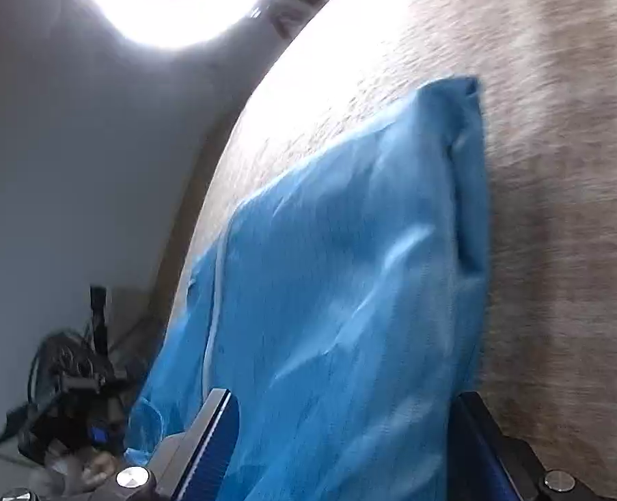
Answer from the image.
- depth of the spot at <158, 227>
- 8.3 feet.
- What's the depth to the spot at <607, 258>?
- 0.3 feet.
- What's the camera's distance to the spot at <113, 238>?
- 7.8 feet.
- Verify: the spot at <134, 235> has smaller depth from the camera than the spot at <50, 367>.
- No.
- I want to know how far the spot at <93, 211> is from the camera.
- 7.6 feet.
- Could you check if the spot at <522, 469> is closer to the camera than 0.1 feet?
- No.
